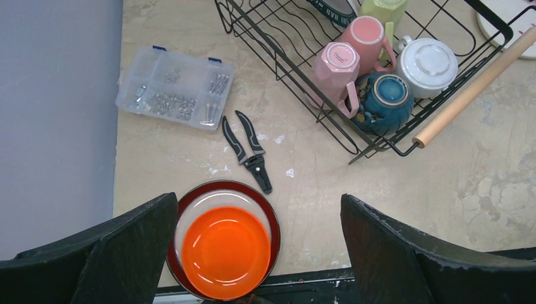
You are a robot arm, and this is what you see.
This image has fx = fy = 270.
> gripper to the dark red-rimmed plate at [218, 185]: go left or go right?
Left.
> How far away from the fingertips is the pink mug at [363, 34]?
412mm.
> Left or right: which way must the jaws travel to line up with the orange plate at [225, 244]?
Left.
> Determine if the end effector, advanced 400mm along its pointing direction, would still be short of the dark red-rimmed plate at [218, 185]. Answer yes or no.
No.
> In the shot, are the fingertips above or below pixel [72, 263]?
Above.
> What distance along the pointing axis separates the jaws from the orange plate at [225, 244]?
120mm.
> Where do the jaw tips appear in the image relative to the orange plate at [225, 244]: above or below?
Above.
